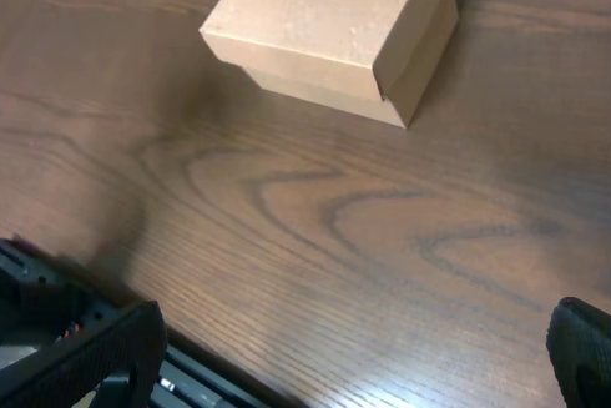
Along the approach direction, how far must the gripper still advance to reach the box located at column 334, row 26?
27.6 cm
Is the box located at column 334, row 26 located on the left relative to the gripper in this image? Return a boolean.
True
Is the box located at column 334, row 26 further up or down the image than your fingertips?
Up
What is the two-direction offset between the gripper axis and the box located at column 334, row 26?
Left 1.8 cm, then up 5.0 cm
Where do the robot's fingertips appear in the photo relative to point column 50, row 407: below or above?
Above
